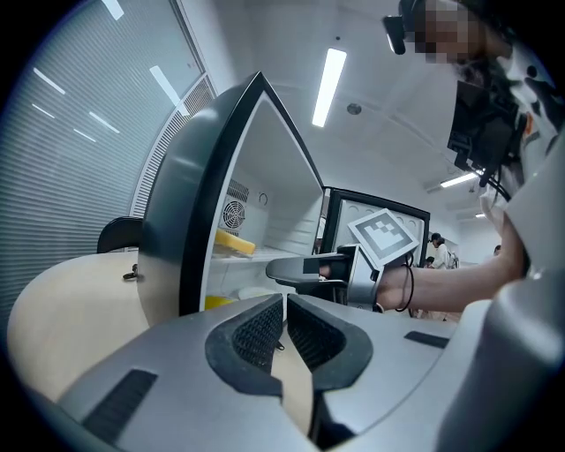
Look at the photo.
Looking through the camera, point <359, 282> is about 11.8 centimeters away.
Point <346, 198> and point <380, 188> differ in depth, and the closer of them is point <346, 198>.
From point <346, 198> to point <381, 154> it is 363.6 centimeters.
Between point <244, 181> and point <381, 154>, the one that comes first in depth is point <244, 181>.
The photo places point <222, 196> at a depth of 12.4 centimeters.
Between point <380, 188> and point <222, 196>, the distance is 362.5 centimeters.
